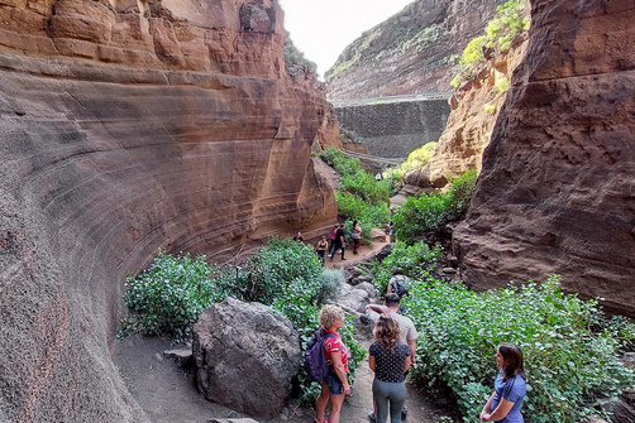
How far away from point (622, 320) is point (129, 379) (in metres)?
6.14

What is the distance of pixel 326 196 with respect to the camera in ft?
39.8

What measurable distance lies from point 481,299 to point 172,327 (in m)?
3.84

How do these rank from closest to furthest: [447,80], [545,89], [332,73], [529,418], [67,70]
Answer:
[529,418] → [67,70] → [545,89] → [447,80] → [332,73]

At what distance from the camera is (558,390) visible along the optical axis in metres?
3.80

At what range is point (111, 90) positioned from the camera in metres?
5.12

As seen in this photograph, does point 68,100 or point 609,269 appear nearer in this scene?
point 68,100

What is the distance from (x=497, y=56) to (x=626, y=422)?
10221 millimetres

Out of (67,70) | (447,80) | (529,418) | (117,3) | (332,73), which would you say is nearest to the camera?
(529,418)

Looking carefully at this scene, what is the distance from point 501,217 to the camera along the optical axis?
7332 millimetres

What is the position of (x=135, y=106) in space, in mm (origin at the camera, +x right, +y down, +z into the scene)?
(-2981, -1715, 5558)

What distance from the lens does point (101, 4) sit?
494 cm

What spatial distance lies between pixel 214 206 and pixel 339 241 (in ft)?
15.6

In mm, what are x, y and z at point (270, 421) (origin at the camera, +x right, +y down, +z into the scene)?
(-497, 1953, 3716)

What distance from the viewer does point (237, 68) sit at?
7702 mm

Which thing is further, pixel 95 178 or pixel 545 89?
pixel 545 89

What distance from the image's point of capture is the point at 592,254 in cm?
618

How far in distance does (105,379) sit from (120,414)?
0.20 meters

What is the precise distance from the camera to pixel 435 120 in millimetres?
28545

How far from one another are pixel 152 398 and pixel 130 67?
15.7 feet

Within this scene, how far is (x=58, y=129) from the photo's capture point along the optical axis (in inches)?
156

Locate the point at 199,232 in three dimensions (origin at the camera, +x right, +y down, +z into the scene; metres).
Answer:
(-2.38, 0.40, 7.13)

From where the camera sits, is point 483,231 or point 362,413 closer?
point 362,413
